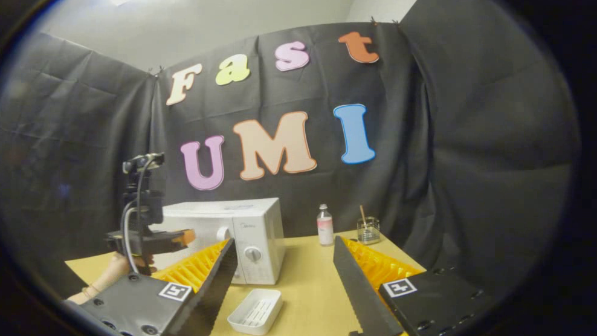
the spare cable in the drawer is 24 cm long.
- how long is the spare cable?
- 24 cm
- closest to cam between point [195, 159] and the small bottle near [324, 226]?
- the small bottle near [324, 226]
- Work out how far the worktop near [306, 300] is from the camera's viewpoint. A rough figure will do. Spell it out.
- thirty-six centimetres
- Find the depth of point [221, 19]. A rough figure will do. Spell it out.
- one hundred six centimetres
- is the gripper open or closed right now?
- it's open, with a wide gap between the two fingers.
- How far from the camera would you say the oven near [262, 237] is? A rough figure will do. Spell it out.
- forty-three centimetres
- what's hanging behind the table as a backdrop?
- there's black cloth hung up behind it.
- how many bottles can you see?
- there's just one bottle.
